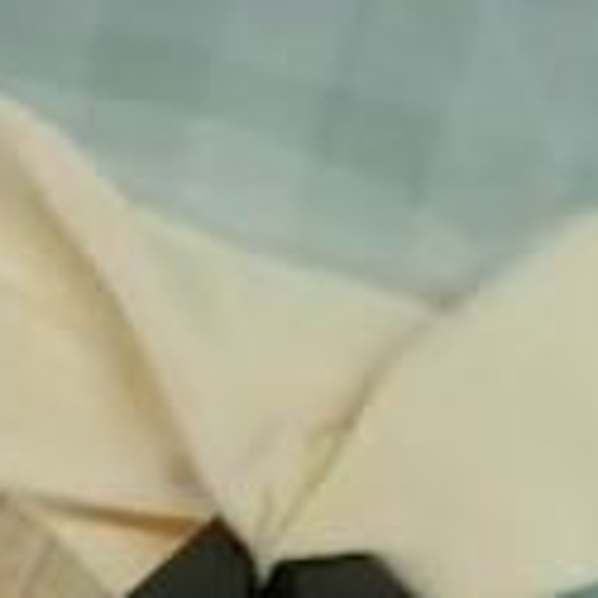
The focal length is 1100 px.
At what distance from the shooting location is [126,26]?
13.97 inches

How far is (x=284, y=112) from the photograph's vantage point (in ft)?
1.140

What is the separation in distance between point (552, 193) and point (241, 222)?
9.8 cm

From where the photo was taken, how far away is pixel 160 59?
354 millimetres

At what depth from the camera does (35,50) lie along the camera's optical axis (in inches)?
14.30

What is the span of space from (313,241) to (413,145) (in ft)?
0.143

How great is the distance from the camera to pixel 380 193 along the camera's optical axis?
344mm

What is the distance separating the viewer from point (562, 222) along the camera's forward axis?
0.334 metres

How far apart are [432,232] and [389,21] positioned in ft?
0.216

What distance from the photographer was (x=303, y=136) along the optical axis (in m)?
0.347

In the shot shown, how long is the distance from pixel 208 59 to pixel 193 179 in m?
0.038

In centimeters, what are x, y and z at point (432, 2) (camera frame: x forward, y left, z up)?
(33.4, -4.0, 9.0)

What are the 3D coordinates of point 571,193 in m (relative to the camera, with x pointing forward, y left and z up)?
(0.333, -0.082, 0.032)

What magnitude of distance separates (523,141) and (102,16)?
0.462 feet

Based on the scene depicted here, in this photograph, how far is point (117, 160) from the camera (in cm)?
36.2

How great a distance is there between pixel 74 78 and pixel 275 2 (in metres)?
0.072

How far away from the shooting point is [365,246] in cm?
34.7

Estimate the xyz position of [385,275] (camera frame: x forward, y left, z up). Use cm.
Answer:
(34.6, -2.7, 0.8)
